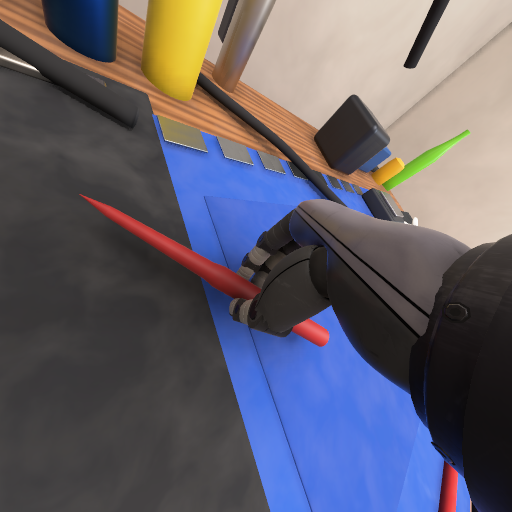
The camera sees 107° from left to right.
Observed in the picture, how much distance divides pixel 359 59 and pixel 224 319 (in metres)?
1.74

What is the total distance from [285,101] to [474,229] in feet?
5.84

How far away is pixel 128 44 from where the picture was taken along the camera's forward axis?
301mm

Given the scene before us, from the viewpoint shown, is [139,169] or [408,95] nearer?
[139,169]

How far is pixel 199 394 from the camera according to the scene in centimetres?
14.8

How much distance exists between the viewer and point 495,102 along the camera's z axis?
1383 millimetres

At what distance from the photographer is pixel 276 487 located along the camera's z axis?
0.494 feet

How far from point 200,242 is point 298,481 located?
9.19 inches

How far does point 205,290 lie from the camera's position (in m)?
0.19

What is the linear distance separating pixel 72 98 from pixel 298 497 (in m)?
0.42

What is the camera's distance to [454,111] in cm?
153.5

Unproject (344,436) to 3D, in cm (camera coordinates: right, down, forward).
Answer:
(9.6, 19.5, 20.5)

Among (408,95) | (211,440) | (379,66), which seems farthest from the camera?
(408,95)

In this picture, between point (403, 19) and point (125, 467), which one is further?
point (403, 19)

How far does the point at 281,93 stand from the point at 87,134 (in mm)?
1383

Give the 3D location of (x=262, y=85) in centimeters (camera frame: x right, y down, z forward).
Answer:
(3.8, -99.4, 110.2)

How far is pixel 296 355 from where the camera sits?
21.4 centimetres

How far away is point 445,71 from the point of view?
148.8cm

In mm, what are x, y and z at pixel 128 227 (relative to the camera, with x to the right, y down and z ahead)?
(-90, -20, 133)

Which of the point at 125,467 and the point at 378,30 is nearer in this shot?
the point at 125,467

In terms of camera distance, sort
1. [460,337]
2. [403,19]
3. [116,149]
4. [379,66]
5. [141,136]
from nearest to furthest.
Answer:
1. [460,337]
2. [116,149]
3. [141,136]
4. [403,19]
5. [379,66]

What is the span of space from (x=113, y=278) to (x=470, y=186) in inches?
92.65

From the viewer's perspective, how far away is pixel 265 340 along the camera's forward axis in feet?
0.65
